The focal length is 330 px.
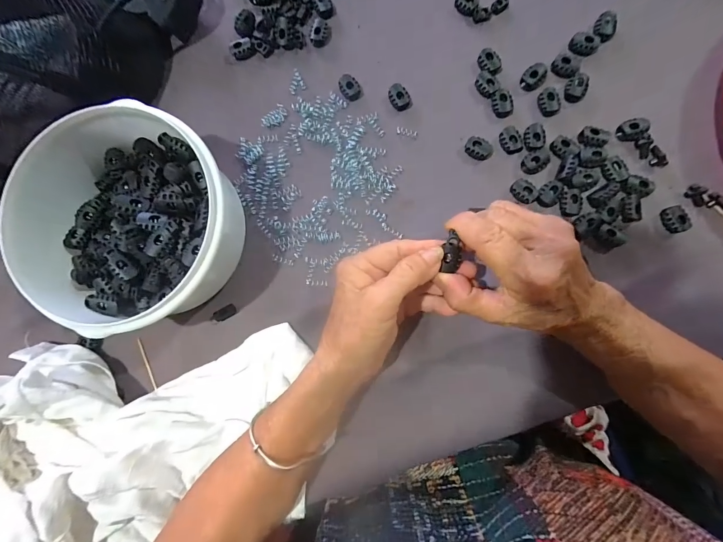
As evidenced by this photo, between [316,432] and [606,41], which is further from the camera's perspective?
[606,41]

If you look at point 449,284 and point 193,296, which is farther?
point 193,296

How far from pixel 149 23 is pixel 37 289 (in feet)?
0.816

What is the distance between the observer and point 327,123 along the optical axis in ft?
0.989

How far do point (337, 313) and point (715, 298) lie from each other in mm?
301

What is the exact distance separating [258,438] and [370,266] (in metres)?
0.145

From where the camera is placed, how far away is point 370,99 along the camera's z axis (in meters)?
0.302

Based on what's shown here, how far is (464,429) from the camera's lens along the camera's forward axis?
27.7cm

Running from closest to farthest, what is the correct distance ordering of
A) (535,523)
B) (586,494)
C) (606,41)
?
(535,523)
(586,494)
(606,41)

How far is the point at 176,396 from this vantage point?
0.276m

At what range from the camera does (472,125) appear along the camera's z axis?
0.973 feet

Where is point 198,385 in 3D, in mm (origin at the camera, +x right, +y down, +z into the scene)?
(-139, 98, 283)

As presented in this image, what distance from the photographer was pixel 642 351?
0.725ft

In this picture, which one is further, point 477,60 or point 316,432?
point 477,60

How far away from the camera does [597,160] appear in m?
0.274

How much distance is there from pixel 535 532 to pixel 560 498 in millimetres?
38

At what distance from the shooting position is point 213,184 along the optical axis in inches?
9.08

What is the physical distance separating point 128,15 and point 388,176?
26.2cm

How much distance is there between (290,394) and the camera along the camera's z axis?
233 millimetres

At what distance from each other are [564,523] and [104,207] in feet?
1.298

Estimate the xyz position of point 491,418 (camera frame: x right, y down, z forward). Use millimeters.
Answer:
(107, 122, 273)

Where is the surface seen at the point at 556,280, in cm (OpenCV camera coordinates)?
(11.3, 0.5, 19.2)

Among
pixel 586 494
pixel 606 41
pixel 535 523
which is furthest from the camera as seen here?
pixel 606 41
